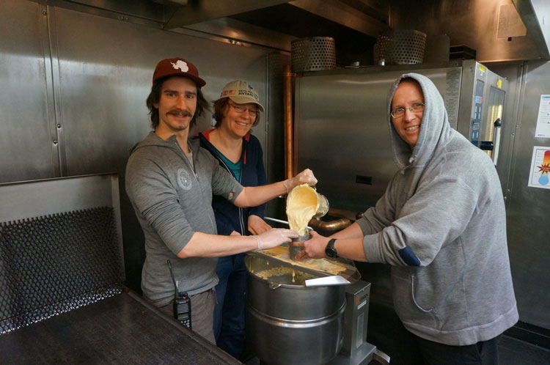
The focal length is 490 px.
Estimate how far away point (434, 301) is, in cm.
178.8
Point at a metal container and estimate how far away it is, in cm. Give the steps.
Pixel: (400, 47)
Opposite edges: (374, 50), (425, 44)
Size in the image = √((425 − 374)² + (50 − 44)²) = 51 px
Physical size ≈ 29.0 cm
Depth = focal length × physical size ÷ size in the image = 490 × 29.0 ÷ 51 = 278.6 cm
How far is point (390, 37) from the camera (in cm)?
275.6
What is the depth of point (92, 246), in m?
1.94
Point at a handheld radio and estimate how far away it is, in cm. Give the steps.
Pixel: (181, 303)
Opposite edges: (169, 259), (188, 327)
Size in the image = √((188 − 169)² + (327 − 259)²) = 71 px
Physical size ≈ 26.7 cm
Depth = focal length × physical size ÷ size in the image = 490 × 26.7 ÷ 71 = 184.3 cm
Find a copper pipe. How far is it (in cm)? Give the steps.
Pixel: (288, 120)
Opposite edges: (287, 64), (290, 177)
Size in the image = √((290 − 287)² + (177 − 64)²) = 113 px
Physical size ≈ 75.5 cm
Depth = focal length × physical size ÷ size in the image = 490 × 75.5 ÷ 113 = 327.4 cm
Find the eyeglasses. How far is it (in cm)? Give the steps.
Pixel: (412, 108)
Opposite edges: (390, 114), (423, 105)
Size in the image = √((423 − 390)² + (114 − 105)²) = 34 px
Physical size ≈ 12.8 cm
Depth = focal length × physical size ÷ size in the image = 490 × 12.8 ÷ 34 = 184.5 cm
